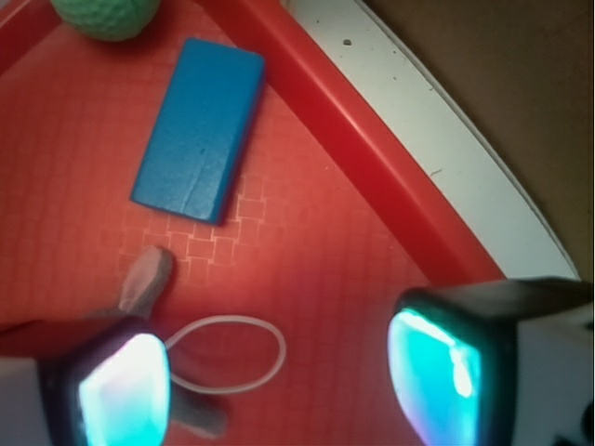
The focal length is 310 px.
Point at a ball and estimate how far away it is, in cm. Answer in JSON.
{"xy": [105, 16], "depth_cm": 9.1}
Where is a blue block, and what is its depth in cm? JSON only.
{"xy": [198, 127], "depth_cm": 10.1}
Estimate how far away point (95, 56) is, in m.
0.11
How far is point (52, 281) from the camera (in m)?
0.11
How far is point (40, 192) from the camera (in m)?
0.11
